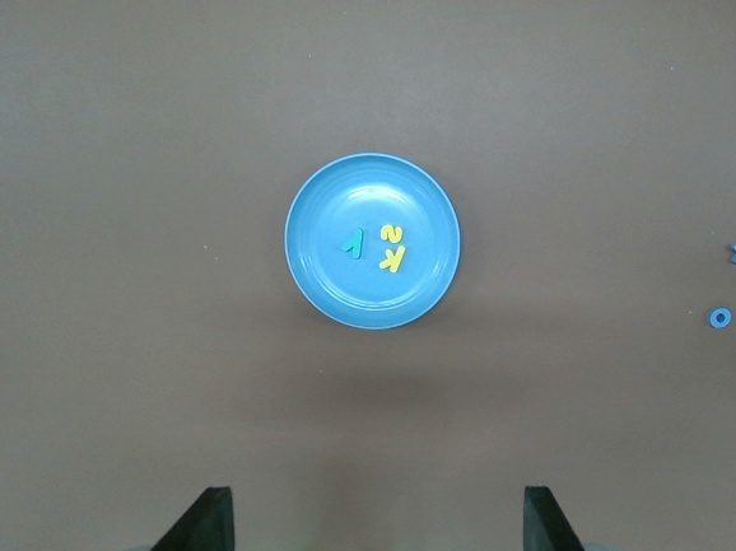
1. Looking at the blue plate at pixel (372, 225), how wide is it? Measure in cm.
Around 19.6 cm across.
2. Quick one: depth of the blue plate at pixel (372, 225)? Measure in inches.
22.4 in.
